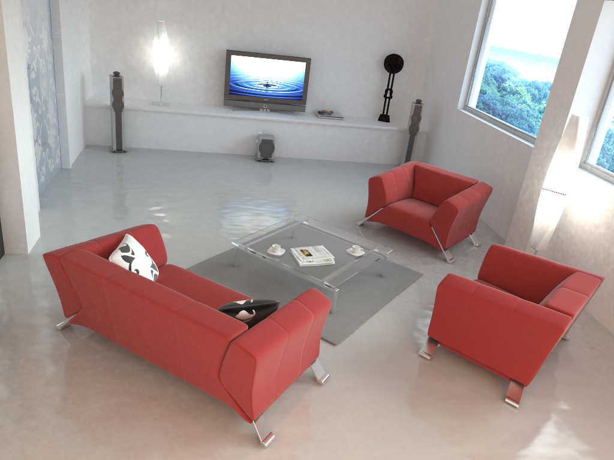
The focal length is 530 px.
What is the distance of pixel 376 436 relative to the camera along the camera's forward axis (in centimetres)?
337

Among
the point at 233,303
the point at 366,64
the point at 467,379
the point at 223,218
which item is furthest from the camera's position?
the point at 366,64

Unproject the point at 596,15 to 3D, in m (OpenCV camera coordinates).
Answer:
(2.70, -2.00, 4.95)

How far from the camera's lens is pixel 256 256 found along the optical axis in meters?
4.96

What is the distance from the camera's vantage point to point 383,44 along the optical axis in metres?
8.92

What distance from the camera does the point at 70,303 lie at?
12.3 ft

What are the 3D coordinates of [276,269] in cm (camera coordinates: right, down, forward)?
(-30, 39, 523)

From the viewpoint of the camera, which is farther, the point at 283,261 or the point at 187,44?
the point at 187,44

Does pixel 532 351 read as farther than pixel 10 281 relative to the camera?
No

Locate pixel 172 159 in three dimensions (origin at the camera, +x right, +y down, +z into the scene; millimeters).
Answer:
(-2040, -1077, 8059)

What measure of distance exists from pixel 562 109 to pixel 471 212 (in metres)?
1.41

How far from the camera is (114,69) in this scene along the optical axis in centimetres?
839

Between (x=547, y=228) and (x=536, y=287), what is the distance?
106cm

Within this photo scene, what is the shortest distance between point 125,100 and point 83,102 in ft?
2.18

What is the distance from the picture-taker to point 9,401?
329cm

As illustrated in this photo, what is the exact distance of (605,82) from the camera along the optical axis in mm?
5199

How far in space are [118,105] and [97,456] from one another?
231 inches

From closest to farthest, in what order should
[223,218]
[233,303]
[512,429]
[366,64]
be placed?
[233,303] → [512,429] → [223,218] → [366,64]

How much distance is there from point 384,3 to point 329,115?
2.01m

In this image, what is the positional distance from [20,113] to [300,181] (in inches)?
158

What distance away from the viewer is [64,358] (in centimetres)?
371

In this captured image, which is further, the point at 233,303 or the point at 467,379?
the point at 467,379

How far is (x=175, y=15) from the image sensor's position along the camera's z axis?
8.22 meters
